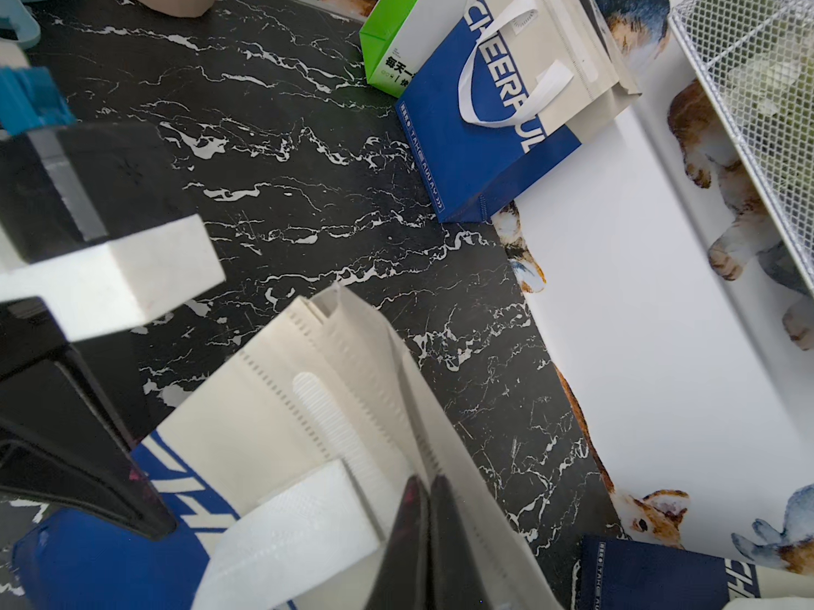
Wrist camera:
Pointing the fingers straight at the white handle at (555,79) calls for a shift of 130mm to the right and 95mm up.
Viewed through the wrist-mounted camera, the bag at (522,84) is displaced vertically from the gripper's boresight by 92mm up.
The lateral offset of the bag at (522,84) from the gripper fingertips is 102mm to the right.
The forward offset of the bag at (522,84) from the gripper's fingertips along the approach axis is 425mm.
